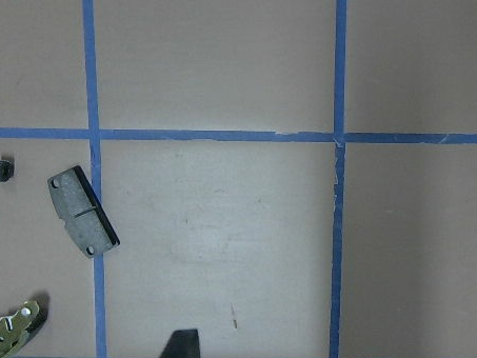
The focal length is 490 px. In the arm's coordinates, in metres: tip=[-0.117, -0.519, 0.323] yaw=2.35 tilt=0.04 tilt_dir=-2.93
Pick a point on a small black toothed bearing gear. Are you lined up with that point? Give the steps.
Small black toothed bearing gear: pixel (0, 171)
Spot straight below the gripper: (316, 194)
Offset right in the image ≈ -0.304 m
Offset up in the image ≈ 0.031 m
Image right, in the arm's axes = (cos(yaw), sin(yaw)) = (cos(2.35), sin(2.35)) = (-0.703, 0.711)
Image up, in the arm's axes = (-sin(yaw), cos(yaw)) = (-0.711, -0.703)
Move = offset right · image right + offset up · image up = -0.304 · (-0.703, 0.711) + 0.031 · (-0.711, -0.703) = (0.192, -0.238) m
Goal = tip + move = (-0.117, -0.519) + (0.192, -0.238) = (0.075, -0.757) m
Distance to move = √(0.192² + (-0.238)²) = 0.306 m
Lined up (within 0.02 m)? 0.306 ≥ 0.02, so no
